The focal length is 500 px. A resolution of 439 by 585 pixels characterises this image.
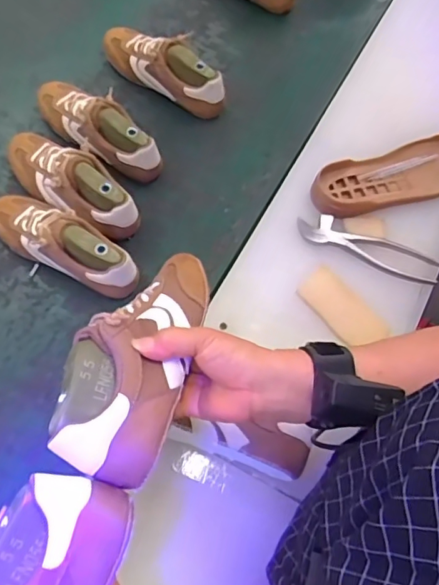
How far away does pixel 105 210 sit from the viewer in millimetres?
687

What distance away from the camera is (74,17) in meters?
0.93

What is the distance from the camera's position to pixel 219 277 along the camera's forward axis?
2.289 ft

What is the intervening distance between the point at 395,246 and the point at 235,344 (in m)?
0.37

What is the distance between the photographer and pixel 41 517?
1.087 feet

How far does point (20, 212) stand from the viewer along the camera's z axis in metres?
0.70

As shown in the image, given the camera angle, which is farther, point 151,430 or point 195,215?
point 195,215

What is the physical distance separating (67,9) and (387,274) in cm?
75.8

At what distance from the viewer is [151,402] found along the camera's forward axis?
378 millimetres

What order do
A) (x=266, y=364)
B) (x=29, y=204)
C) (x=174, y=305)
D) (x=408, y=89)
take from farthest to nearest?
1. (x=408, y=89)
2. (x=29, y=204)
3. (x=174, y=305)
4. (x=266, y=364)

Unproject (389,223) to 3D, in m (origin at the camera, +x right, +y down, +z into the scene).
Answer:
(0.234, -0.095, 0.692)

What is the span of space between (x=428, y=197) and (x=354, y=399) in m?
0.47

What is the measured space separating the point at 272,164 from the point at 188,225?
0.573 ft

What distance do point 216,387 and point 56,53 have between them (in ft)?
2.46

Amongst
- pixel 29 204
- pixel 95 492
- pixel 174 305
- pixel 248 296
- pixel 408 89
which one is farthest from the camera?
pixel 408 89

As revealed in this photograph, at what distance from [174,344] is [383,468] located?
17.6 cm

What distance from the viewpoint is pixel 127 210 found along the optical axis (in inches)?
27.06

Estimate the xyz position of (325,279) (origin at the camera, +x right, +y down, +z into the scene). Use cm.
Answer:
(13.9, -1.7, 66.0)

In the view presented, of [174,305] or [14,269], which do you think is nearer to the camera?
[174,305]

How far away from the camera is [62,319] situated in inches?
26.72

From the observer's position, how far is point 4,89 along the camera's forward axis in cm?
85.7

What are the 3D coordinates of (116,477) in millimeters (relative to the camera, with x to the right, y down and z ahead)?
(-74, 134, 360)

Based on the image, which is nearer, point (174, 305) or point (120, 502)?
point (120, 502)
